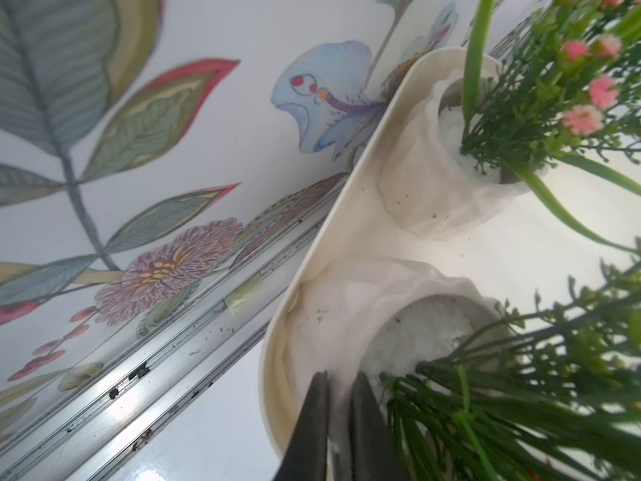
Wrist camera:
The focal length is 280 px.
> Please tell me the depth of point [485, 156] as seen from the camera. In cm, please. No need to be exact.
Looks like 15 cm.
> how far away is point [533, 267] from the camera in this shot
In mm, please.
Around 230 mm.
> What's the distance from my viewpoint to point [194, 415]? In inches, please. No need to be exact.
It's about 7 in away.
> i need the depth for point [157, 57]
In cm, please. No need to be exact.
7 cm.
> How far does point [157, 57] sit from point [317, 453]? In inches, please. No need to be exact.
approx 4 in
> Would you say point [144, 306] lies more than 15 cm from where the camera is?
yes
